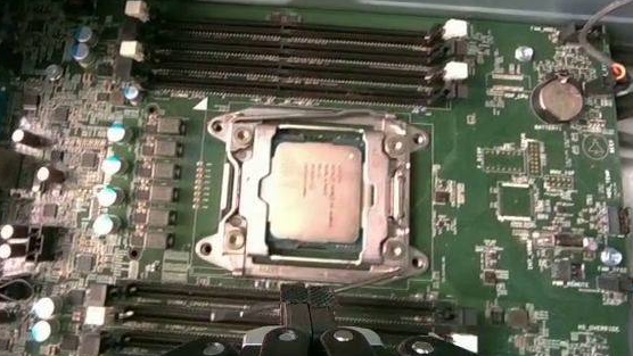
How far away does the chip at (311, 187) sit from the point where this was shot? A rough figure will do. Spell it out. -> Eight inches
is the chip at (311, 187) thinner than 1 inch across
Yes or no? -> No
